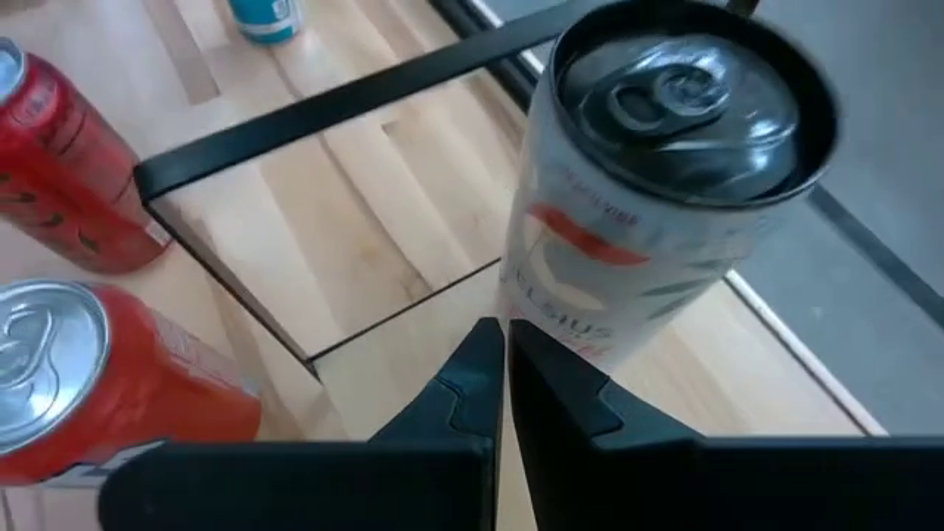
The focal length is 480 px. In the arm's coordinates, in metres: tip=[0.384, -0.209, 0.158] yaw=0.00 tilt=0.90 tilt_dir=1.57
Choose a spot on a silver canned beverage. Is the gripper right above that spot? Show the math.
Silver canned beverage: at (665, 192)
Spot straight below the gripper: (490, 456)
Gap right in the image ≈ 0.029 m
Gap up in the image ≈ 0.022 m
Image right, in the arm's axes = (cos(yaw), sin(yaw)) = (cos(0.00), sin(0.00)) = (1.000, 0.000)
Image up, in the arm's axes = (-sin(yaw), cos(yaw)) = (0.000, 1.000)
Move = gap right × image right + gap up × image up = 0.029 × (1.000, 0.000) + 0.022 × (0.000, 1.000) = (0.029, 0.022) m
Target = tip + move = (0.384, -0.209) + (0.029, 0.022) = (0.413, -0.187) m
Length of the move = √(0.029² + 0.022²) = 0.036 m
Lined up (within 0.02 m)? 0.036 ≥ 0.02, so no
